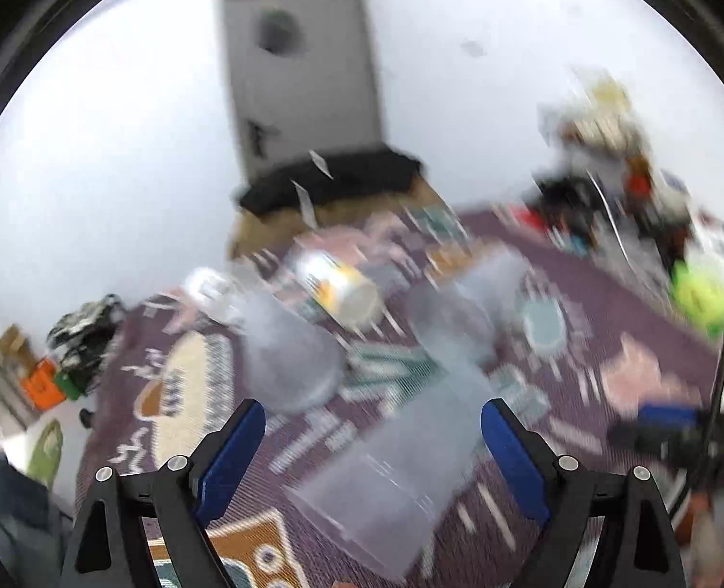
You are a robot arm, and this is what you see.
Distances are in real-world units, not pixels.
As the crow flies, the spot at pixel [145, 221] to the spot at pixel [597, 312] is 1921mm.
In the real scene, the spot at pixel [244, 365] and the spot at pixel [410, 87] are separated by 1553mm, point to point.
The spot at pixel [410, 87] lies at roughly 1255mm from the camera.
